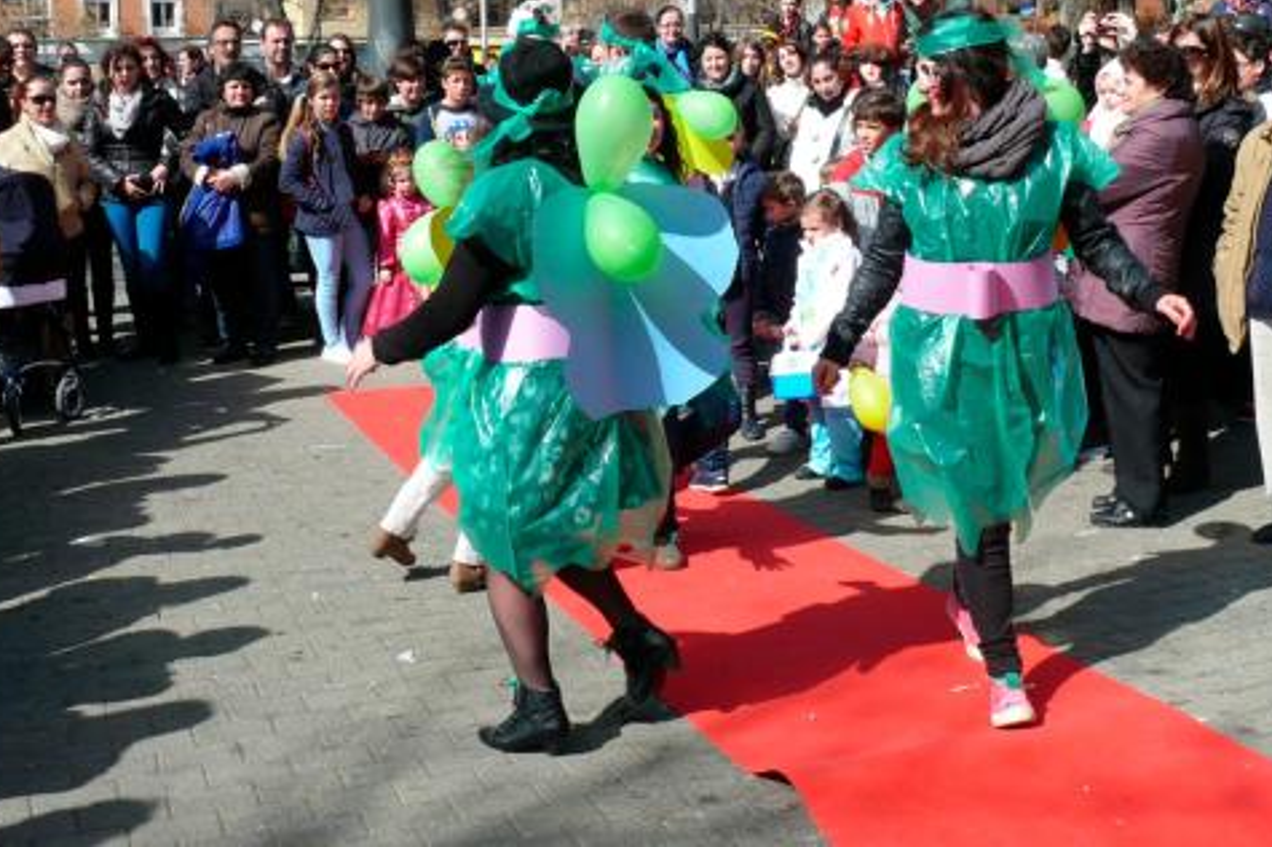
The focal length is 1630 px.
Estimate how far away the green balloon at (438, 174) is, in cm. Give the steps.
Opposite edges: (442, 139), (442, 209)
Actual size ≈ 21.2 cm
Apparent size = 209 - 139 = 70 px
Distance = focal length × actual size / apparent size = 1630 × 21.2 / 70 = 493.7 cm
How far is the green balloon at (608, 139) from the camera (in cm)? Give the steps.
Opposite edges: (611, 74), (611, 190)
Actual size ≈ 29.9 cm
Apparent size = 190 - 74 = 116 px
Distance = focal length × actual size / apparent size = 1630 × 29.9 / 116 = 420.1 cm
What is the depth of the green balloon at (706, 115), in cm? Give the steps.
Opposite edges: (676, 115), (739, 115)
Actual size ≈ 21.0 cm
Apparent size = 739 - 676 = 63 px
Distance = focal length × actual size / apparent size = 1630 × 21.0 / 63 = 543.3 cm
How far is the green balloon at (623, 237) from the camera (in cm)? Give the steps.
Opposite edges: (618, 194), (618, 281)
Actual size ≈ 22.0 cm
Apparent size = 281 - 194 = 87 px
Distance = focal length × actual size / apparent size = 1630 × 22.0 / 87 = 412.2 cm
